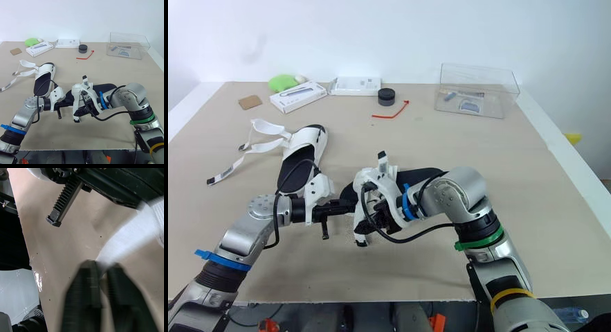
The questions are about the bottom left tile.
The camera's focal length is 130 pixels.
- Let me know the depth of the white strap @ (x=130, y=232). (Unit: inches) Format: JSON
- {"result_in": 2.6}
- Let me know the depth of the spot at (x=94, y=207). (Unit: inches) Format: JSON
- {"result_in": 6.5}
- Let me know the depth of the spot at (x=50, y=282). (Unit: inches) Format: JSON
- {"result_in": 7.4}
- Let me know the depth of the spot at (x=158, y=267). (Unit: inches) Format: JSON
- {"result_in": 4.4}
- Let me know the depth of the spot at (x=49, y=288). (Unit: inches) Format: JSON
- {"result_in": 7.4}
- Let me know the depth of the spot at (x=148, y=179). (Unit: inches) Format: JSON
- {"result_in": 2.5}
